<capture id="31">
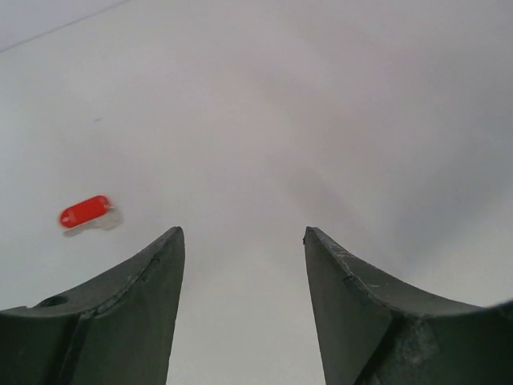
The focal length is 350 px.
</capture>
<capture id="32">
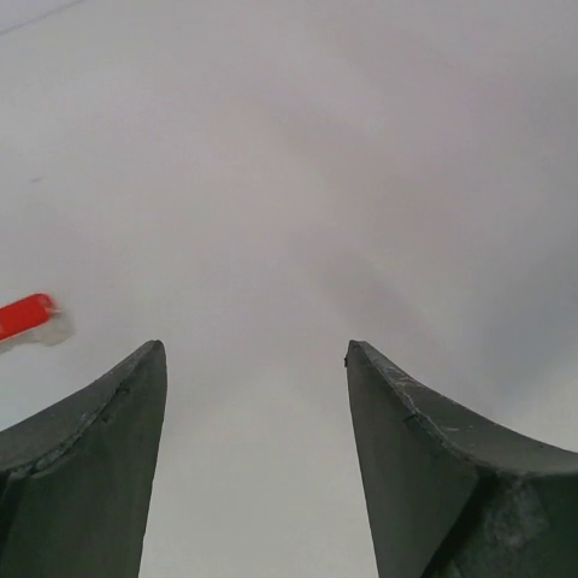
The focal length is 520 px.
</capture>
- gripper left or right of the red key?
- Right
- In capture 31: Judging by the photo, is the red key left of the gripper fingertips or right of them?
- Left
